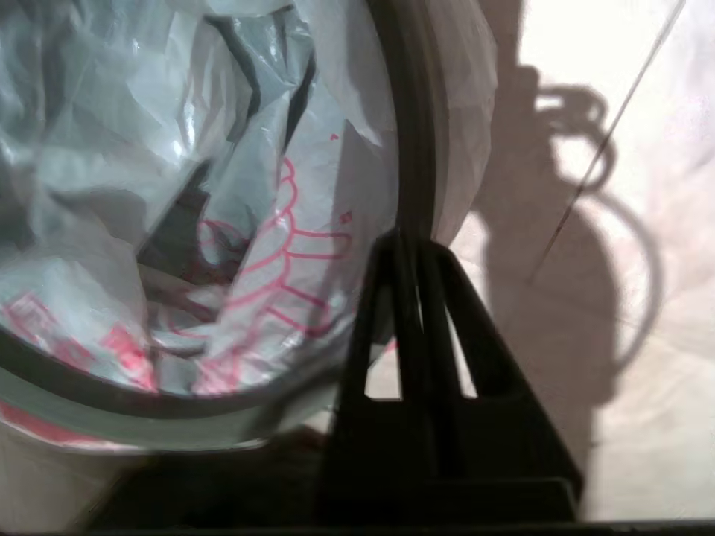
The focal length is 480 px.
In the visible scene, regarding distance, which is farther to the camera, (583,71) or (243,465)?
(243,465)

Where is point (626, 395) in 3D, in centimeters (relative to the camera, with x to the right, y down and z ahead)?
(26.3, 12.5, 45.7)

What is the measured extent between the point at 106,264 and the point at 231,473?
42.3 cm

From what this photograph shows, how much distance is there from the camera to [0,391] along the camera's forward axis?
203 millimetres

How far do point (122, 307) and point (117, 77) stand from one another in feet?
0.356

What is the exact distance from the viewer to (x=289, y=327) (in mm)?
182

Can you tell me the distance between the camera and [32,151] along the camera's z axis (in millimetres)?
223

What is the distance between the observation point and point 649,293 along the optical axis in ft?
1.340

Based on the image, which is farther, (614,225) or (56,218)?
(614,225)

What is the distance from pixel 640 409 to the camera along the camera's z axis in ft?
1.506

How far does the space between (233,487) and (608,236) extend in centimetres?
47.2

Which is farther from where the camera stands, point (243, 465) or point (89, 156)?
point (243, 465)

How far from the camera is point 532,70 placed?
36.0 cm

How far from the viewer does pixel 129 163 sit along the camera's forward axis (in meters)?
0.240

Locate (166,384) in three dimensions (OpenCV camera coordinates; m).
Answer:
(-0.080, 0.049, 0.206)

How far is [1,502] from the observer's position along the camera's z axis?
2.901ft

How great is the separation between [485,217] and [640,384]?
226mm

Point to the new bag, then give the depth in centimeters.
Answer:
[86, 170], 23.3 centimeters
